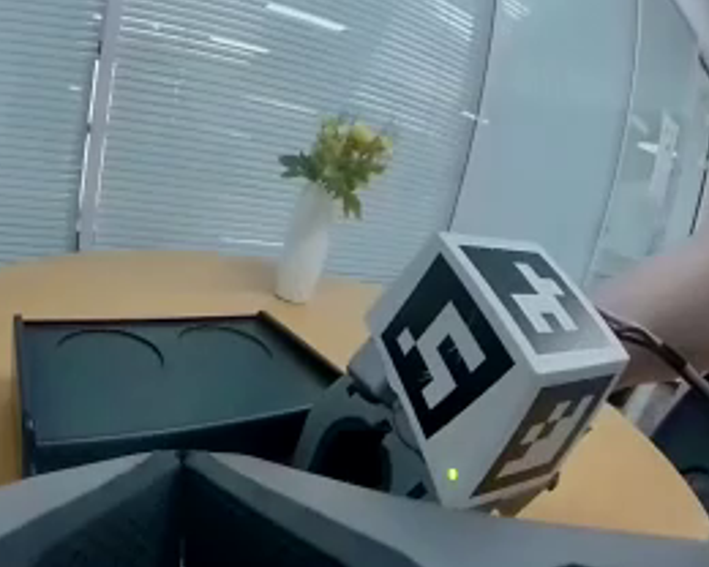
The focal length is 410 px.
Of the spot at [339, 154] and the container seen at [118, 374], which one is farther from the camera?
spot at [339, 154]
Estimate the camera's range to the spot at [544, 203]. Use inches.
66.2
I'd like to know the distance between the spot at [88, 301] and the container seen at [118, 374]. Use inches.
11.3
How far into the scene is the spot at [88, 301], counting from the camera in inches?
18.2
